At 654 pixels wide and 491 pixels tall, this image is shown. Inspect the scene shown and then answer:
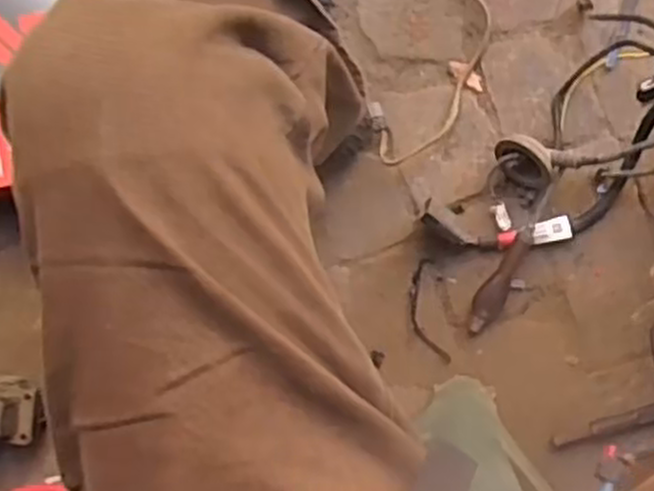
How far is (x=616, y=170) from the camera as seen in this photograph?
813 millimetres

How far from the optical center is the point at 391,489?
16.85 inches

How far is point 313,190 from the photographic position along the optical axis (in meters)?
0.493

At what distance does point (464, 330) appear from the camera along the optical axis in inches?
33.30

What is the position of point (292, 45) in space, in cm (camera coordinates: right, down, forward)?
(-2.0, -12.9, 51.8)

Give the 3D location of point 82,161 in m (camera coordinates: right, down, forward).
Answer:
(-0.109, -0.039, 0.380)

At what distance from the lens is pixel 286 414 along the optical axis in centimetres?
40.7

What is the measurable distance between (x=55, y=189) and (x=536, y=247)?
1.879 feet

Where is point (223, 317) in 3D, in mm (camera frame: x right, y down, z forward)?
(-47, 34, 389)

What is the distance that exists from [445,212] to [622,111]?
0.735 ft

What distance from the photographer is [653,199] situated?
821mm

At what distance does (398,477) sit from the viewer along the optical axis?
433 mm

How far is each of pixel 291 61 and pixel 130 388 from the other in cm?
23.6

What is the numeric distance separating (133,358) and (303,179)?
0.149m

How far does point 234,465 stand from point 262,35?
248 millimetres

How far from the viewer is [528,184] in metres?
0.830

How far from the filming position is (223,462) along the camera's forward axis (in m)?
0.388

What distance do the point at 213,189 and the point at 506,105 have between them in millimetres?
533
